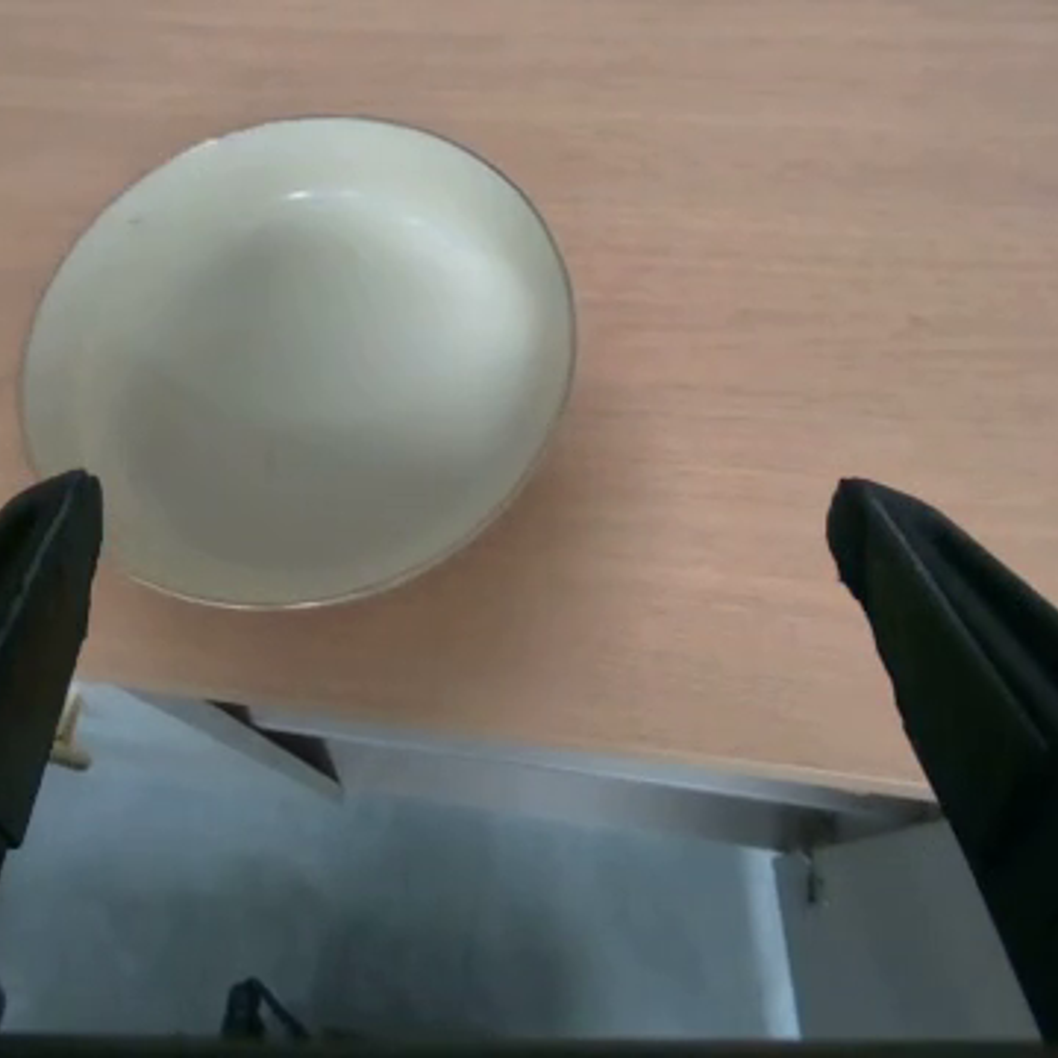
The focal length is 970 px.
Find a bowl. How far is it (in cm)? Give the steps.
Pixel: (298, 371)
Edge pixels: (24, 362), (571, 362)
Apparent size = 571 - 24 = 547 px
Actual size: about 14.7 cm
Distance from the camera = focal length * actual size / apparent size = 970 * 14.7 / 547 = 26.1 cm
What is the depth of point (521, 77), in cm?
30.2
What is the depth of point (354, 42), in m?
0.316
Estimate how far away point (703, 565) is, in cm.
23.2
